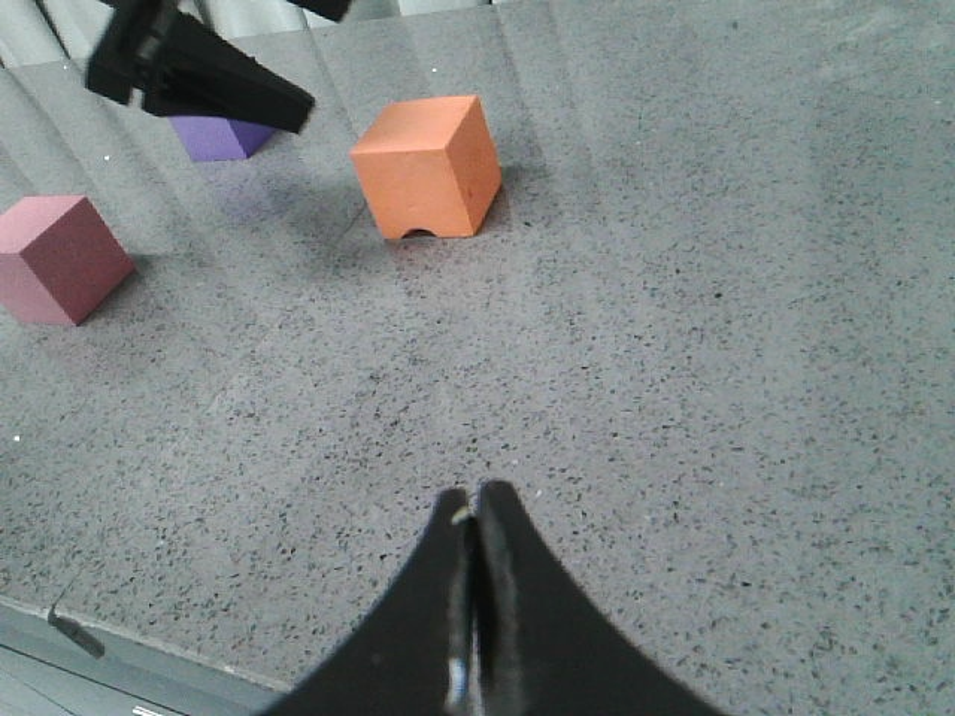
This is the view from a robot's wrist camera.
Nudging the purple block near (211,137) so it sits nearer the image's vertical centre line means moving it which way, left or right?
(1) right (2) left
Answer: 1
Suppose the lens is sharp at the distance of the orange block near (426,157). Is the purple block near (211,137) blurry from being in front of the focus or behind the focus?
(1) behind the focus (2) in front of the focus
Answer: 1
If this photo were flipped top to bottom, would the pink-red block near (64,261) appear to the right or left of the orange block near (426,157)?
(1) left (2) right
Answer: 1
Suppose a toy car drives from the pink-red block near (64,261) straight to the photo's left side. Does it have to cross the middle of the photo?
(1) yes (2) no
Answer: 2
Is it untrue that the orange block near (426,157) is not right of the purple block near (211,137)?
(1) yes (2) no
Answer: 1
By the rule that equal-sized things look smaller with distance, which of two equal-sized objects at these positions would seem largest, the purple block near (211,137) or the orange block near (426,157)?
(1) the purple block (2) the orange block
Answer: 2
